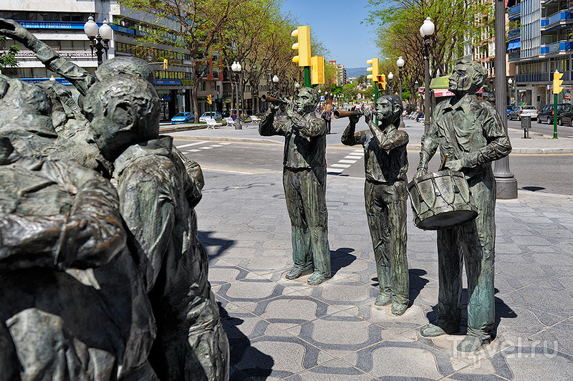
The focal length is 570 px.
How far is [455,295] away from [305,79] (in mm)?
7941

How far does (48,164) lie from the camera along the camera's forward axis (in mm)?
1683

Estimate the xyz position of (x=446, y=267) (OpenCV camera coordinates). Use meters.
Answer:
(1.25, 0.60, 4.44)

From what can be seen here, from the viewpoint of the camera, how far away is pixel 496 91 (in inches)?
407

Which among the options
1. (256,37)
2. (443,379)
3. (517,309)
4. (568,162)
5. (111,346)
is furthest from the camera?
(256,37)

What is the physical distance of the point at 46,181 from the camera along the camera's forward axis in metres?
1.61

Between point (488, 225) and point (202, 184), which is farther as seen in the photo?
point (488, 225)

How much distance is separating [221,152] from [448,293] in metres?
17.3

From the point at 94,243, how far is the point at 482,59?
3147 inches

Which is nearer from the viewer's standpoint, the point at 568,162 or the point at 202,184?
the point at 202,184

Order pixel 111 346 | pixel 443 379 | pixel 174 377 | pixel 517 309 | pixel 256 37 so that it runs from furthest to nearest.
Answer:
1. pixel 256 37
2. pixel 517 309
3. pixel 443 379
4. pixel 174 377
5. pixel 111 346

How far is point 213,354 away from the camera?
2273 mm

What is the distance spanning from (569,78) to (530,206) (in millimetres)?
49523

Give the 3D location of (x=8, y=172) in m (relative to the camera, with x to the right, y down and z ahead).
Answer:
(-0.76, -0.05, 1.56)

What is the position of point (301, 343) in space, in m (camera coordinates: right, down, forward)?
(0.12, 1.20, 4.47)

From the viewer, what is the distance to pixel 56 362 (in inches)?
59.7

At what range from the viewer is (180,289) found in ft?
7.18

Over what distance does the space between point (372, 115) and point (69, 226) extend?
3.84 metres

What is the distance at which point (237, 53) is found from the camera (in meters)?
53.0

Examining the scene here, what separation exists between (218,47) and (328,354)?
1622 inches

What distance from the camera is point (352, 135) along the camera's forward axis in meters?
5.33

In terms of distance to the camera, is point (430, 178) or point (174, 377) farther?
point (430, 178)

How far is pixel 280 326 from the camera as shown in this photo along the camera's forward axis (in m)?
4.78
